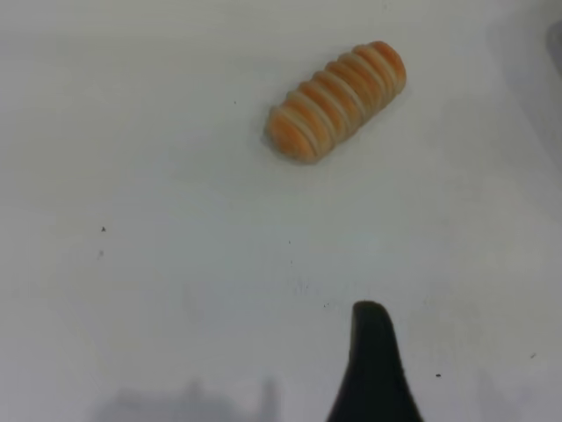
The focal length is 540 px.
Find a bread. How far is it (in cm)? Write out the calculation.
Location: (338, 102)
Edge pixels: (275, 148), (399, 54)
Size in pixels = √((399 − 275)² + (148 − 54)²) = 156 px
Physical size ≈ 14.5 cm
Distance = focal length × physical size / size in pixels = 540 × 14.5 / 156 = 50.2 cm
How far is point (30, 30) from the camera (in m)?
0.488
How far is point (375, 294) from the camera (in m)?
0.454
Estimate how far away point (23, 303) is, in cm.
41.1
